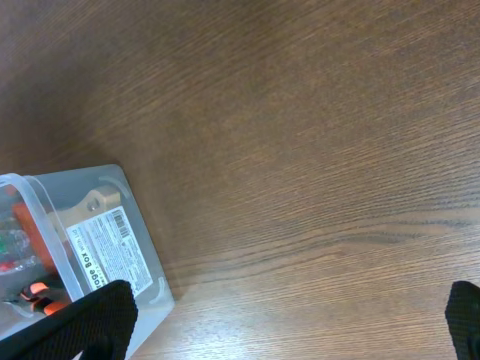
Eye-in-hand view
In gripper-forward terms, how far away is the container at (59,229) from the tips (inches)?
5.2 inches
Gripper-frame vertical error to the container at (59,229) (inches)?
down by 2.5 inches
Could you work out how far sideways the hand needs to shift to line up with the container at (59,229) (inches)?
left by 6.9 inches
